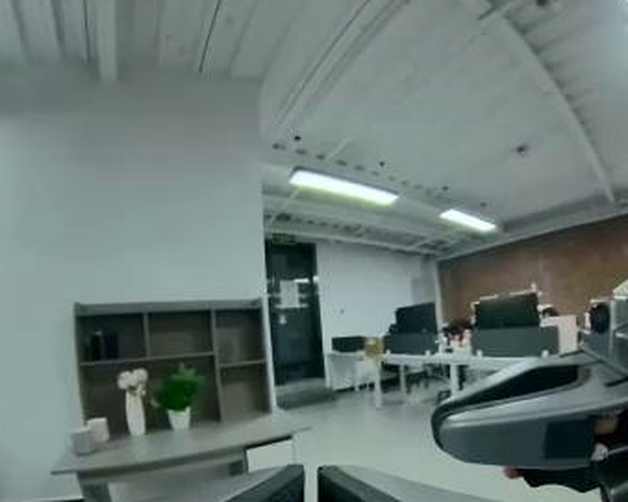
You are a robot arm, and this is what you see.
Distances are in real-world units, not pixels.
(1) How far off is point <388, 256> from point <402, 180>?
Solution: roughly 2.14 metres
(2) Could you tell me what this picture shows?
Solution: It shows an office with a grey desk and shelf unit against a white wall, workstations with monitors further back, and a grey device on the right.
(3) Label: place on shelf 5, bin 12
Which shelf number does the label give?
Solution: The label gives shelf 5.
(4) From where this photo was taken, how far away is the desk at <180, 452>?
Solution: Its depth is about 0.75 metres.
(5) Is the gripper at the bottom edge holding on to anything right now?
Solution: No, the gripper at the bottom edge doesn't appear to be holding anything.
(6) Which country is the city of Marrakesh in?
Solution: Morocco
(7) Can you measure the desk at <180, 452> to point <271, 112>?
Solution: The distance is about 2.47 metres.
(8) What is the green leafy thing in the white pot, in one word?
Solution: Plant
